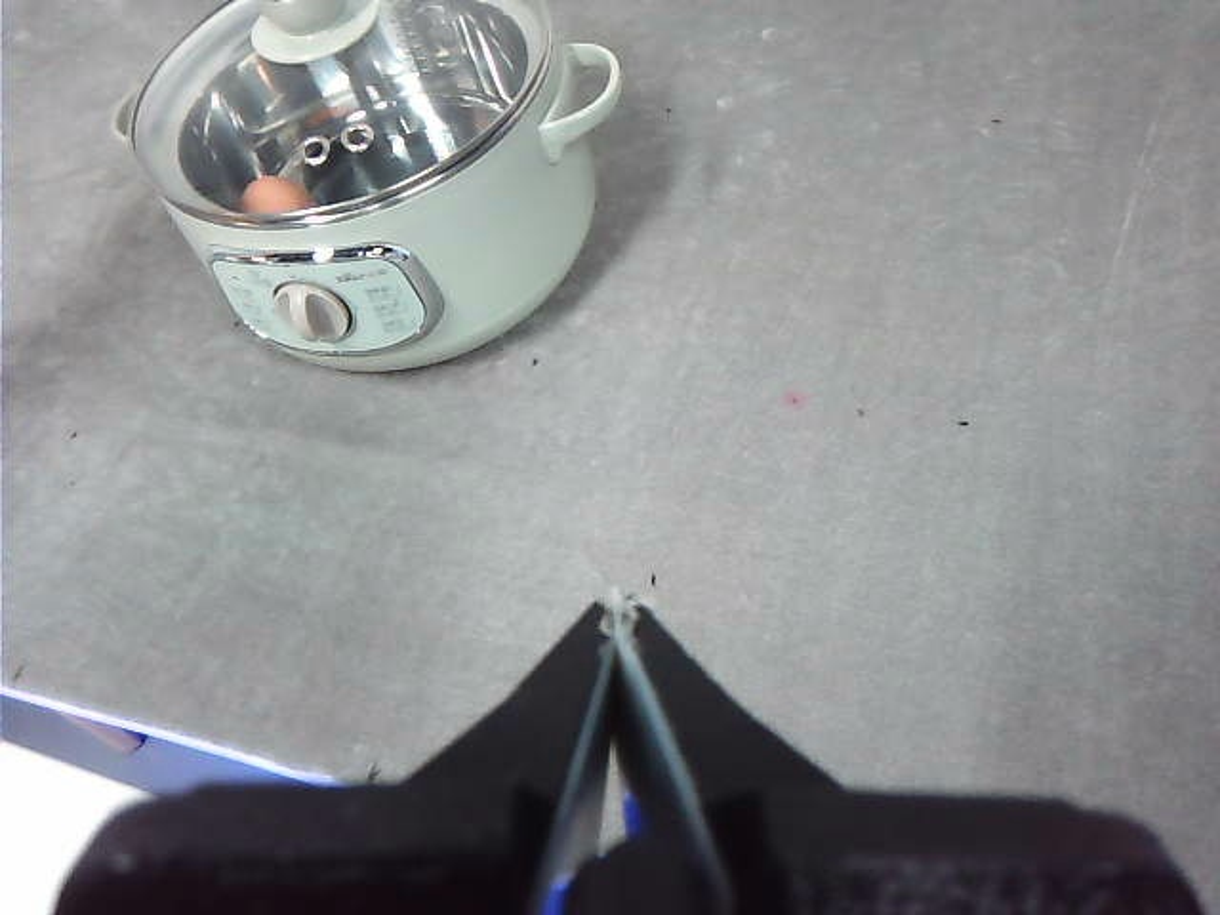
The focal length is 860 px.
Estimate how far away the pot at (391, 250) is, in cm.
46.5
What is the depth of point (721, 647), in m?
0.41
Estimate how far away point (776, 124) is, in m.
0.60
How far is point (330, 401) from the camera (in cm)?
53.0
